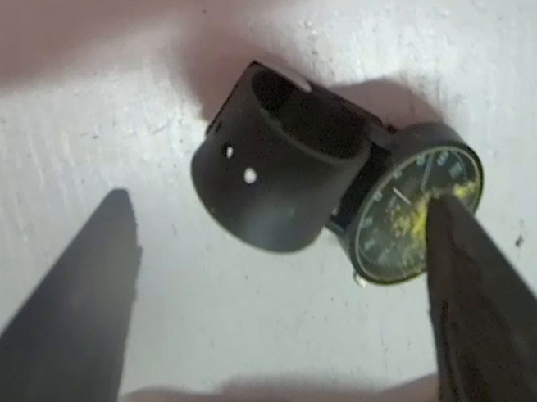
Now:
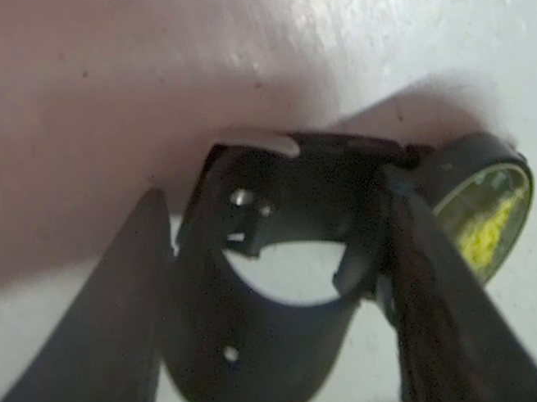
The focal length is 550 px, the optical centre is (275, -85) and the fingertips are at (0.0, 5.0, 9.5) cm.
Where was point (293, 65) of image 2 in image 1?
[340, 42]
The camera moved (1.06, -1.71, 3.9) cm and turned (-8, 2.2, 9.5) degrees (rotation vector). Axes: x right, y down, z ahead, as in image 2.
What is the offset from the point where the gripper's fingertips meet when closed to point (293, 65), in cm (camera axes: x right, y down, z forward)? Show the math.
In image 1: (340, 42)
Lens distortion: small
With the camera's turn undone = (340, 42) rotated by (8, -2.2, -9.5) degrees = (331, -47)
Parallax in y = -47 - 65 = -112 px
Pixels from centre = -47 - (-85) = 38 px
Depth = (focal length · move down - pixels from centre · move ahead) / parallax = (550 · (-1.71) - 38 · 3.9) / (-112) = (-940.5 - 148.2) / (-112) = -1088.7 / (-112) = 9.7 cm
Right of the camera ≈ 0.3 cm
Down from the camera ≈ 2.5 cm
From the fingertips = (right, down, depth) - fingertips = (0.3, 2.5, 9.7) - (0.0, 5.0, 9.5) = (0.3, -2.5, 0.2) cm
Would closing now pinch that exact spot? no
